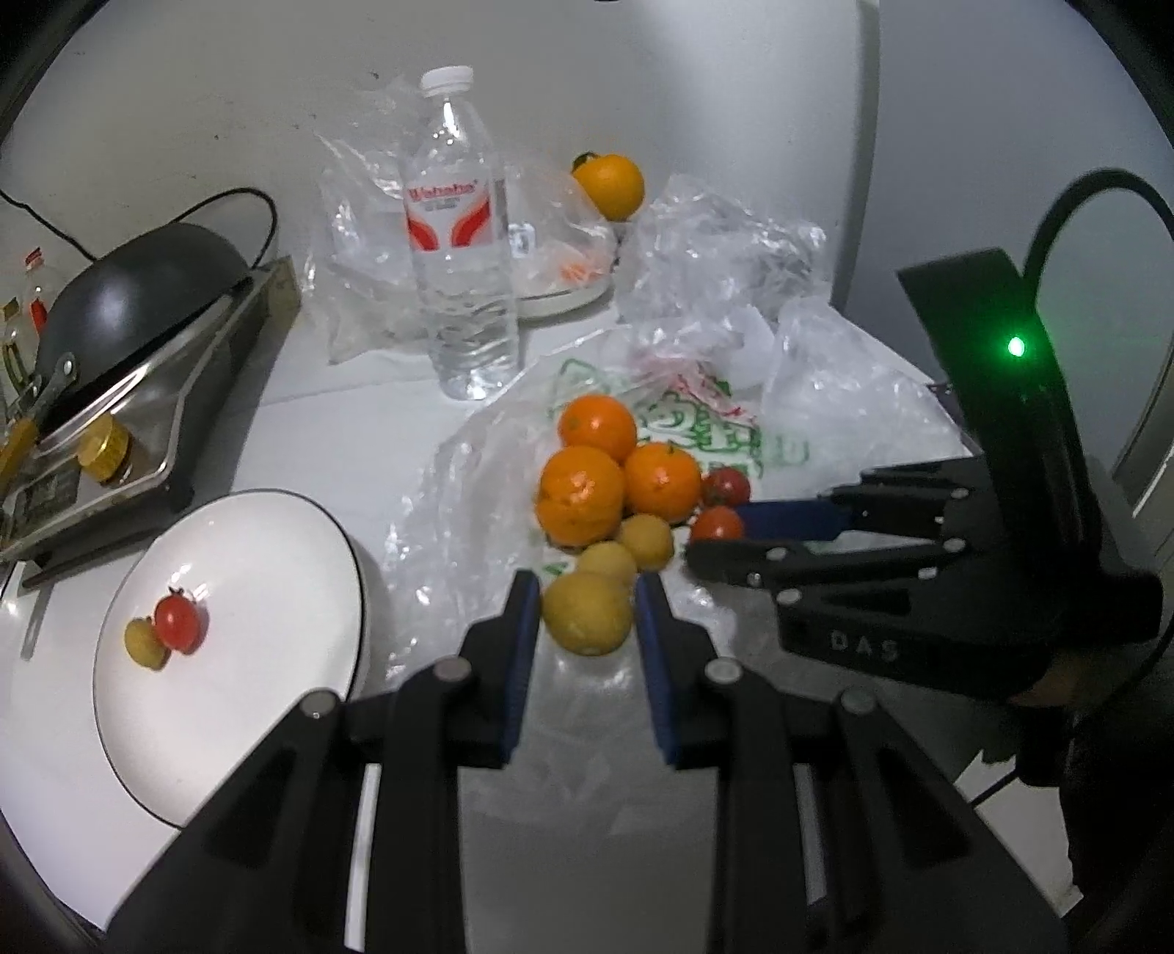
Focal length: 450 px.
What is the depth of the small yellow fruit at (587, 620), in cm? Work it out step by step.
Actual size ≈ 2.3 cm
Edges: (587, 572), (587, 655)
Apparent size = 655 - 572 = 83 px
Depth = focal length * actual size / apparent size = 450 * 2.3 / 83 = 12.5 cm
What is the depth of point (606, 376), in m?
0.268
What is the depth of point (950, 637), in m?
0.070
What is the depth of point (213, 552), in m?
0.183
